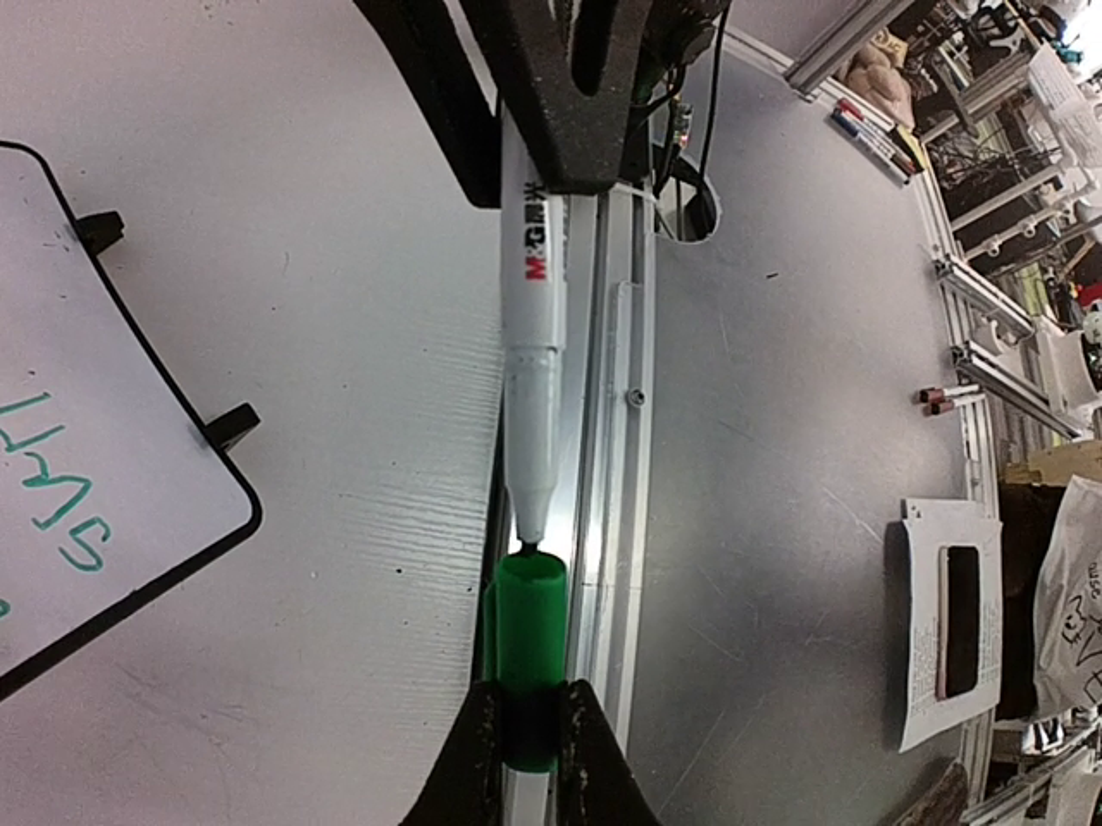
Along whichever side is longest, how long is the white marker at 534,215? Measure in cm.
5.7 centimetres.
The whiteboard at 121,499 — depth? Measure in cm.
19.9 centimetres.
